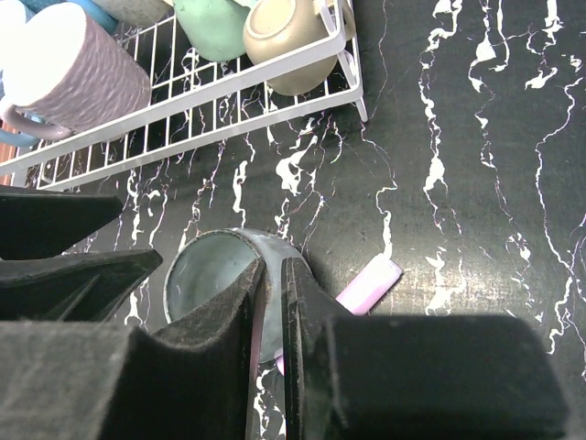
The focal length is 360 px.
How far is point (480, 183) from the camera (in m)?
0.265
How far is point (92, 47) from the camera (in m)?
0.299
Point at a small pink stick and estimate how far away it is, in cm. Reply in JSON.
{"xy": [381, 272], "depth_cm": 26.5}
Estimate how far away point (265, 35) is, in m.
0.252
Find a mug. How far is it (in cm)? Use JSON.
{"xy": [90, 84], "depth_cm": 30.5}
